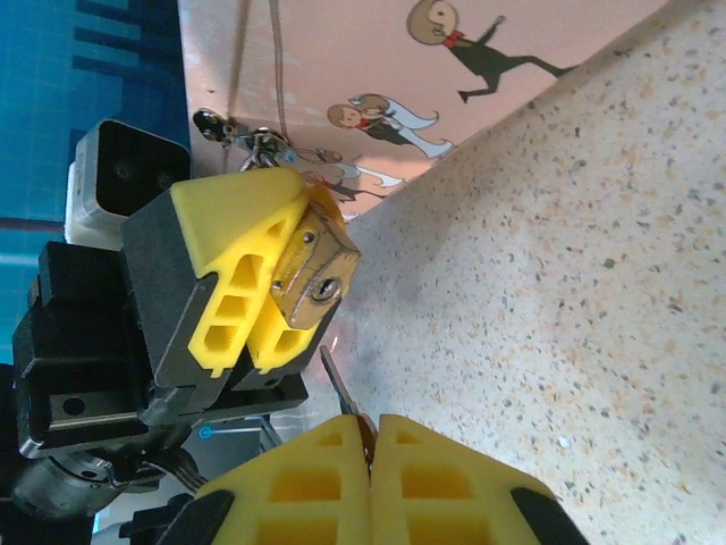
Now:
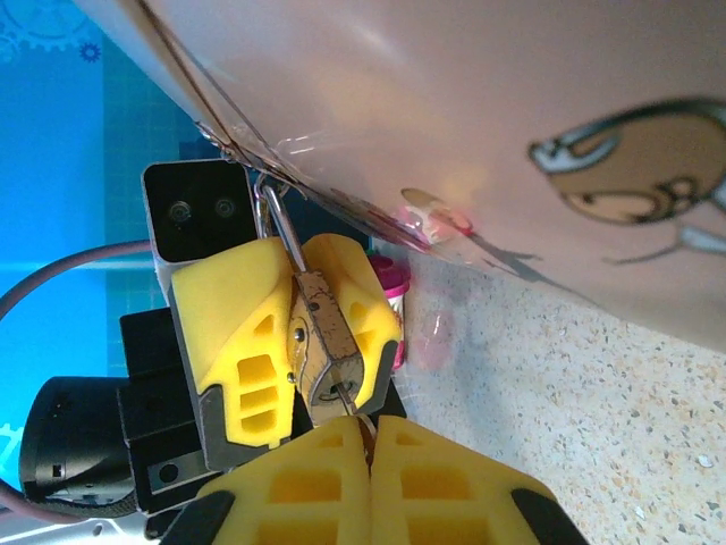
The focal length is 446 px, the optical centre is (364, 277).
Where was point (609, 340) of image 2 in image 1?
[488, 332]
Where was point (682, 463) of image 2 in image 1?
[545, 447]
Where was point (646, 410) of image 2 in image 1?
[517, 398]
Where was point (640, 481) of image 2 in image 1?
hidden
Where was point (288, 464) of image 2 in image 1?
on the gripper
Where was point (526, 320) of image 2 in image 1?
[416, 320]
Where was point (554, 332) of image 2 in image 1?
[440, 329]
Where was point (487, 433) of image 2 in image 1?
hidden
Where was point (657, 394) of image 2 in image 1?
[527, 382]
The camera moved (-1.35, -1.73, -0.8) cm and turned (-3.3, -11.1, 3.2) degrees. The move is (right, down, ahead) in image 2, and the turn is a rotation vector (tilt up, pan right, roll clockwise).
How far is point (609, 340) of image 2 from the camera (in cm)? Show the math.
Same point in image 1: (488, 332)
Lens distortion: small
With the camera's turn undone = (488, 332) rotated by (3.3, 11.1, -3.2) degrees = (589, 299)
Parallax in y = 299 - 340 = -41 px
Pixels from centre = 299 - 277 = 22 px
Depth = (focal length * move down - pixels from centre * move ahead) / parallax = (446 * (-1.73) - 22 * (-0.8)) / (-41) = (-771.58 - (-17.6)) / (-41) = -753.98 / (-41) = 18.4 cm
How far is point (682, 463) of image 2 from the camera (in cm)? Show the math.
Same point in image 1: (545, 447)
Lens distortion: small
With the camera's turn undone = (545, 447) rotated by (3.3, 11.1, -3.2) degrees = (660, 421)
Parallax in y = 421 - 463 = -42 px
Pixels from centre = 421 - 277 = 144 px
Depth = (focal length * move down - pixels from centre * move ahead) / parallax = (446 * (-1.73) - 144 * (-0.8)) / (-42) = (-771.58 - (-115.2)) / (-42) = -656.38 / (-42) = 15.6 cm
